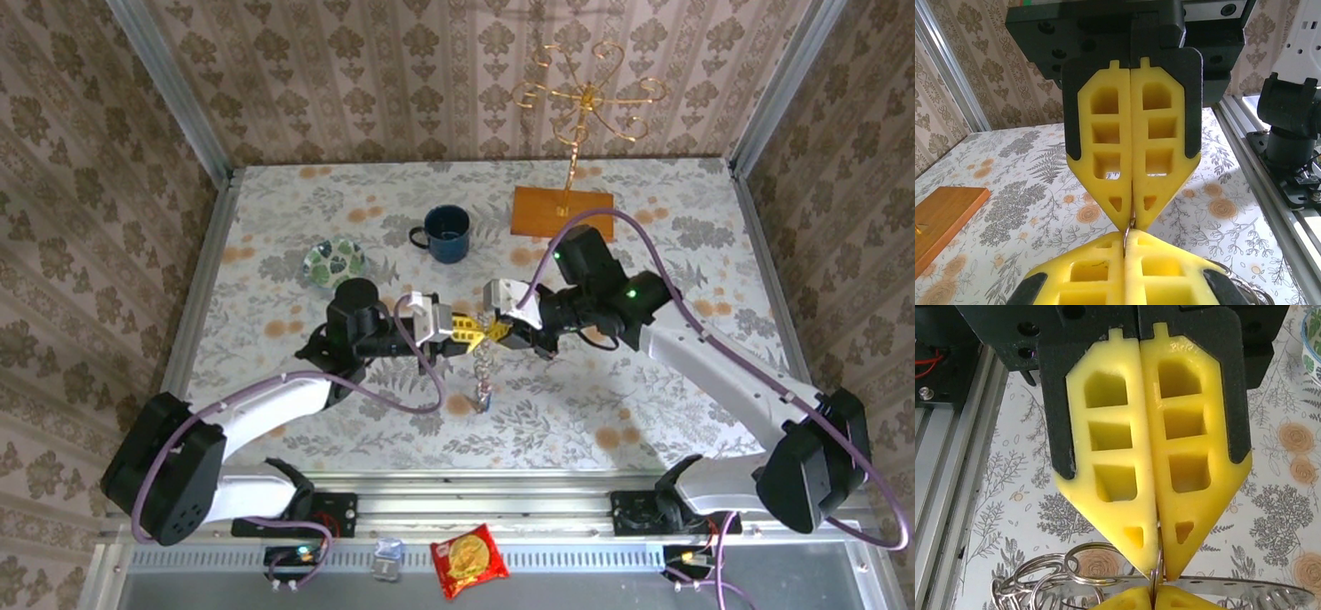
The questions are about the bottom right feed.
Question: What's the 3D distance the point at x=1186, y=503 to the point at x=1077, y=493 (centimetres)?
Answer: around 3 cm

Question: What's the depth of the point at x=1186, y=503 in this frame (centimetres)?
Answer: around 9 cm

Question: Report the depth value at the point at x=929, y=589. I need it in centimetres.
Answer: around 29 cm

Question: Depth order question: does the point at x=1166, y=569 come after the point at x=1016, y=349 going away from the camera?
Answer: no

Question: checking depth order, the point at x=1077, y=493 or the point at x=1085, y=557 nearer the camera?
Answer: the point at x=1077, y=493

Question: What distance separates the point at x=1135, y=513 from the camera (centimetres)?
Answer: around 9 cm

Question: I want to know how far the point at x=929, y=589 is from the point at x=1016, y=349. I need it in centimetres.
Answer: around 26 cm

